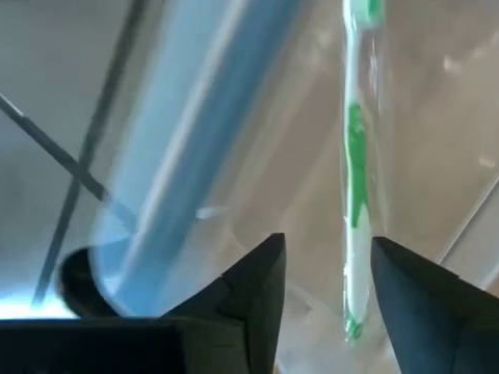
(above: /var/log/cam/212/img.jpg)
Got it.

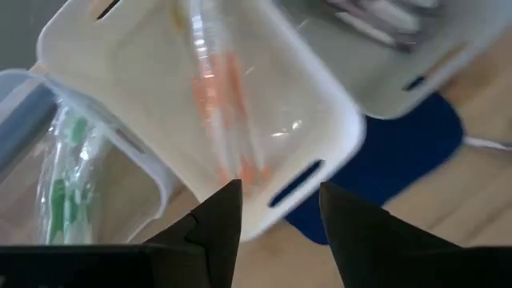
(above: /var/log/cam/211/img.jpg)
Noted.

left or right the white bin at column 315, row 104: right
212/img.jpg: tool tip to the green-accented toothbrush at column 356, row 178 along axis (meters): 0.076
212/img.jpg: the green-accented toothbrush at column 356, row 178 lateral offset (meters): right by 0.021
